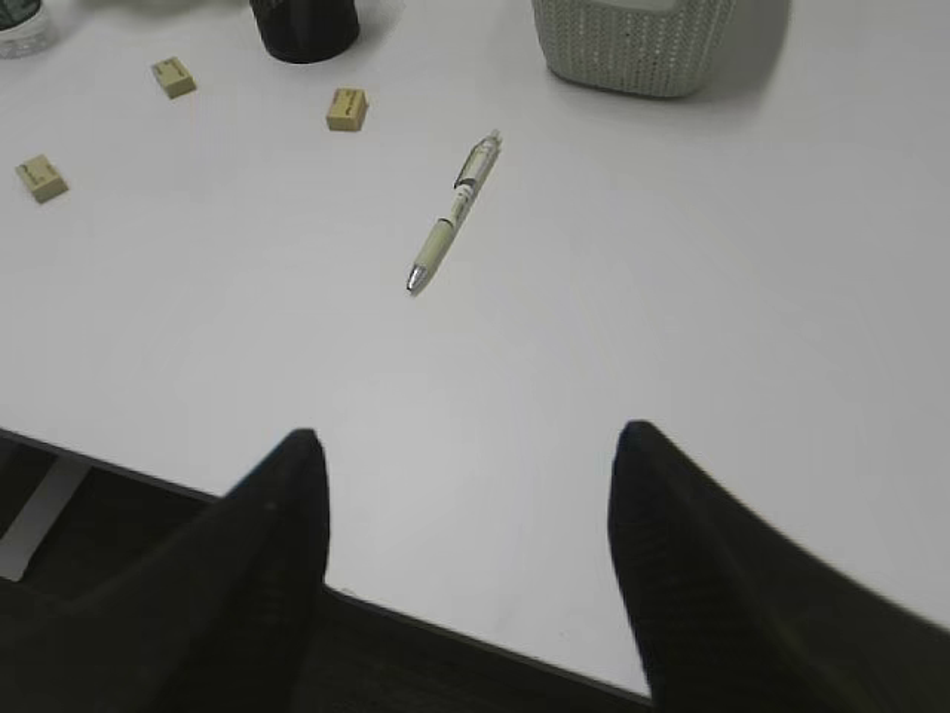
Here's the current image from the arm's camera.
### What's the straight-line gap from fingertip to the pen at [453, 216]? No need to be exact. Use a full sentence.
Measured from the fingertips, the pen at [453, 216] is 342 mm away.

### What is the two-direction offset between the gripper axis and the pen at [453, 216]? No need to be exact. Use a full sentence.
To center the pen at [453, 216] on the tool axis, the gripper moves 5 mm left and 49 mm down.

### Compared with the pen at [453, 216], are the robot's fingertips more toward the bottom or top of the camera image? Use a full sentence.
The robot's fingertips are nearer the bottom of the camera image than the pen at [453, 216].

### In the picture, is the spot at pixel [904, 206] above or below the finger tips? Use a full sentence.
The spot at pixel [904, 206] appears above the finger tips in the picture.

